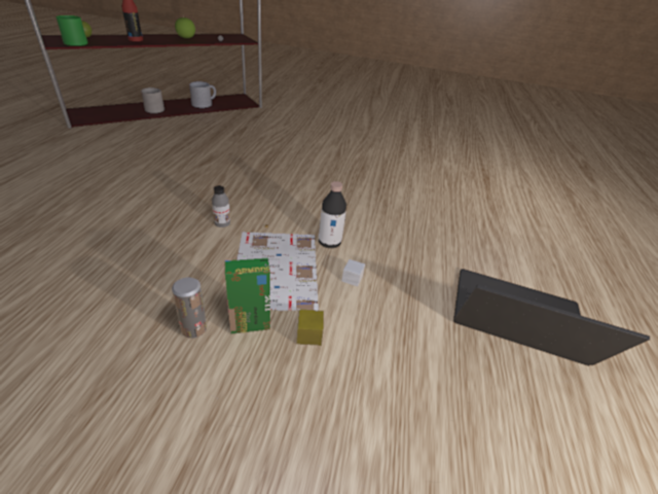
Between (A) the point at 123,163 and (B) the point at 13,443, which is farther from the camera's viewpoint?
(A) the point at 123,163

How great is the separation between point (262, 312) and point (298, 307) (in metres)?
0.122

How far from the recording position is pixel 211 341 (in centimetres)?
80.7

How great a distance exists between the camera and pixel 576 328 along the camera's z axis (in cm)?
73.9

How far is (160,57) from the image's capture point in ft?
8.097

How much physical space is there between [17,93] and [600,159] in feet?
9.051

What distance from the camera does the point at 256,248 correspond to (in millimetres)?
1058

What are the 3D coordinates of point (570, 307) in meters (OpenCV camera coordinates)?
(0.618, 0.154, 0.976)

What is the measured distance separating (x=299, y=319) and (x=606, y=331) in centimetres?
58.7

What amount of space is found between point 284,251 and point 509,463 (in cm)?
69.4

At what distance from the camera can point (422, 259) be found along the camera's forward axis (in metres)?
1.089

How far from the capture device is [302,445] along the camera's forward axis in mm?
659

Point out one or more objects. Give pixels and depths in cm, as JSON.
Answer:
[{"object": "bottle", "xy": [332, 217], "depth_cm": 102.2}, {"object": "laptop", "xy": [538, 320], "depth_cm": 76.4}, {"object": "block", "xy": [309, 327], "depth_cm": 79.1}]

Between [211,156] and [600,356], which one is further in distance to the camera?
[211,156]

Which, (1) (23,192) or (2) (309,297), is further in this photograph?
(1) (23,192)

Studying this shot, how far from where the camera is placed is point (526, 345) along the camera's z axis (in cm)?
87.2

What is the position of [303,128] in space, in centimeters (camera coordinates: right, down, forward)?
(-11.7, -55.1, 176.6)

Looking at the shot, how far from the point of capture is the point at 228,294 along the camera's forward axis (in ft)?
2.459
